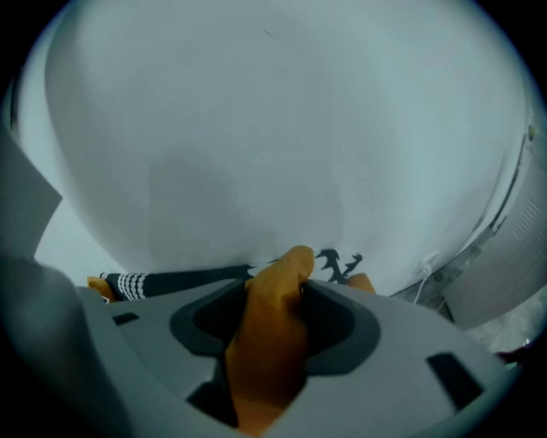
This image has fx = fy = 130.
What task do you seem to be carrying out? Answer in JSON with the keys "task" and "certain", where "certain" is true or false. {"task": "gripping or handling an orange-brown object", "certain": false}
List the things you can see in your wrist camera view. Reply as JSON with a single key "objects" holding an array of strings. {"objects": ["large plain white surface", "orange-brown object between the gripper fingers", "dark strip with white markings", "black branching shapes", "white cord", "grey gripper with black fingertips"]}
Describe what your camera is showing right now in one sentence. A grey gripper with black fingertips is around an orange-brown item in front of a large plain white surface, with a dark strip bearing white markings behind it and a white cord off to the right.
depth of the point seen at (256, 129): about 10.1 centimeters
